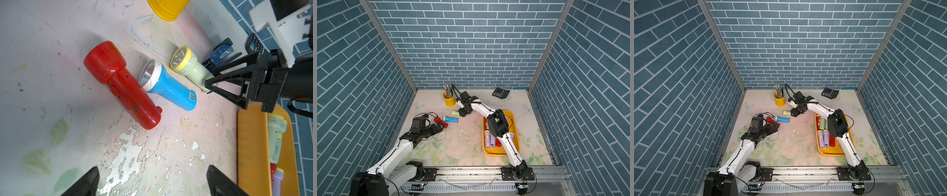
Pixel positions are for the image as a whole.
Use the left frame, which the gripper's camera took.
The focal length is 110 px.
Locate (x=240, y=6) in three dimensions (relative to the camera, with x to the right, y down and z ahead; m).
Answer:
(0.326, -0.342, 0.408)

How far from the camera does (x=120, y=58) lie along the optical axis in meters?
0.139

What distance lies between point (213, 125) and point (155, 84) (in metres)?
0.208

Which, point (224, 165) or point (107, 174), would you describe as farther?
point (224, 165)

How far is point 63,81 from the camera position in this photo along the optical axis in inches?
5.50

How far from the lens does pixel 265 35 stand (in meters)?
0.496

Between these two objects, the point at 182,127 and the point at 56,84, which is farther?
the point at 182,127

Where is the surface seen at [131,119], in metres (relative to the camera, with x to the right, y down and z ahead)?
(-0.036, 0.023, 0.178)

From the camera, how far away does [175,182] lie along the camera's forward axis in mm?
205

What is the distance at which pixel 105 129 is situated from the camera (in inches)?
6.23

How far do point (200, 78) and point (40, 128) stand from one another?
0.262 metres

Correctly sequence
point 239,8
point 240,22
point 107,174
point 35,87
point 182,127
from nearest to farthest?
point 35,87 < point 107,174 < point 182,127 < point 239,8 < point 240,22

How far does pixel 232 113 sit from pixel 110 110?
355 mm

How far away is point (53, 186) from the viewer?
4.88 inches

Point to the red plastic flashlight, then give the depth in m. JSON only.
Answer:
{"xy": [122, 88], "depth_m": 0.143}

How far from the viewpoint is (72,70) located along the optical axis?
14.5 cm

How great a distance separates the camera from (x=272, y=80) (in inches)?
5.61

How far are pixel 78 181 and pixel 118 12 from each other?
226 millimetres
